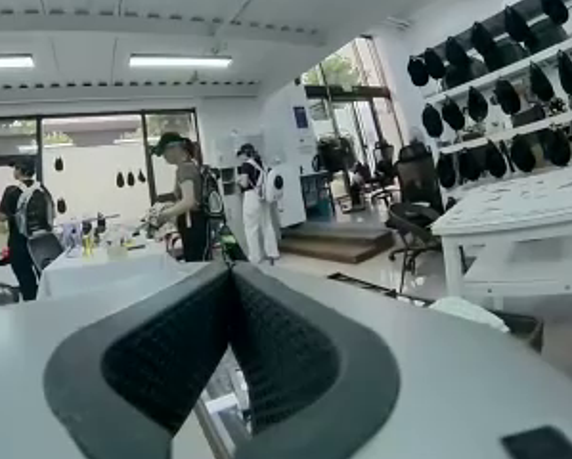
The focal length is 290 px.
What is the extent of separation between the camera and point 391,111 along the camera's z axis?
19.533ft

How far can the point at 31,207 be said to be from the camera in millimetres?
2026

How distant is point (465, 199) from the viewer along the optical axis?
4.334 ft

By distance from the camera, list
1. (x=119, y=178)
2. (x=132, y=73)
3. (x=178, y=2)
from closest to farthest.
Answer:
(x=178, y=2) → (x=132, y=73) → (x=119, y=178)

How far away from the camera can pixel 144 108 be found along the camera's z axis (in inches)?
160.55

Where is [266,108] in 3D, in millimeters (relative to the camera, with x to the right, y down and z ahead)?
(-313, -2226, 5060)

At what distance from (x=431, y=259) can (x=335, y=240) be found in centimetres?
133.7

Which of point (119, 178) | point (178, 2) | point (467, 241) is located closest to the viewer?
point (467, 241)

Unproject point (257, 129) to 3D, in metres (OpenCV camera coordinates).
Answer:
(-0.495, -1.798, 5.042)

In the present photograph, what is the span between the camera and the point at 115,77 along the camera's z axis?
3307 mm

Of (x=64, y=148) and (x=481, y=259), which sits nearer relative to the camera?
(x=481, y=259)

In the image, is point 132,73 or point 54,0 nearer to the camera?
point 54,0

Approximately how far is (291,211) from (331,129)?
1930 millimetres

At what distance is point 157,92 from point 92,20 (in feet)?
7.269

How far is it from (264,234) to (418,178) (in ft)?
6.193

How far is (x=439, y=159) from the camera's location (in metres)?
2.287

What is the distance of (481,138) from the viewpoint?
79.69 inches

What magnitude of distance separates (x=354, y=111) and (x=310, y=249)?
10.755 feet

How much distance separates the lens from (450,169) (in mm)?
2252

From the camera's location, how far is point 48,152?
344.6cm

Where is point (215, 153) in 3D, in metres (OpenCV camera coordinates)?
(-1.153, -1.204, 4.560)

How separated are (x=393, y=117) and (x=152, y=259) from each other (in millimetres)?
5957
